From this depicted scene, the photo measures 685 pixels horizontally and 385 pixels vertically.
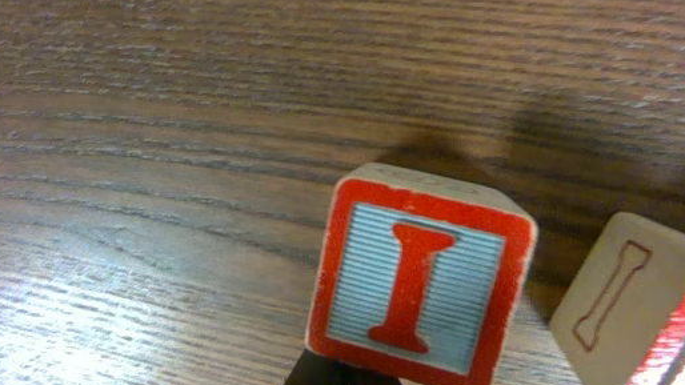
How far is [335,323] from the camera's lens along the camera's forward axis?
2.73 inches

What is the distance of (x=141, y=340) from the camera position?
113 millimetres

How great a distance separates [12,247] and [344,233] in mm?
103

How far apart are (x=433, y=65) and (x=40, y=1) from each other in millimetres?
97

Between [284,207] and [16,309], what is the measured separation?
0.085 metres

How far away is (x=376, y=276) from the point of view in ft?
0.221

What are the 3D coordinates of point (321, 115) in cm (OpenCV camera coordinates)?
(-0.5, -1.7, 9.6)

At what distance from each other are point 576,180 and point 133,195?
0.334 feet

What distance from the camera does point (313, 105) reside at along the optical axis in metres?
0.096

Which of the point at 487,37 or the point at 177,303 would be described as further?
the point at 177,303

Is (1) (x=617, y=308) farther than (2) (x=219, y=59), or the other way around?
(2) (x=219, y=59)

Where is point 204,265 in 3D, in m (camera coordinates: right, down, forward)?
(-0.034, 0.018, 0.107)

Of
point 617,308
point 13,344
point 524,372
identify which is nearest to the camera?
point 617,308

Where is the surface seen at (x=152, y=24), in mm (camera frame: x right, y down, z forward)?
(-45, -40, 101)

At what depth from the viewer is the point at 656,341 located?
0.061 meters

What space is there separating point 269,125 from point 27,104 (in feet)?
0.217

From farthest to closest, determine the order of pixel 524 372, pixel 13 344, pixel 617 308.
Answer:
pixel 13 344, pixel 524 372, pixel 617 308

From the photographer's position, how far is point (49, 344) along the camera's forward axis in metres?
0.119

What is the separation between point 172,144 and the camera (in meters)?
0.105

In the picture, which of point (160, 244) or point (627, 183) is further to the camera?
point (160, 244)

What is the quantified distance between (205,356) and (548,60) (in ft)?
0.344

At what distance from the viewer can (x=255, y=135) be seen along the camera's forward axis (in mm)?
100

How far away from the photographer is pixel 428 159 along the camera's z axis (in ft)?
0.304
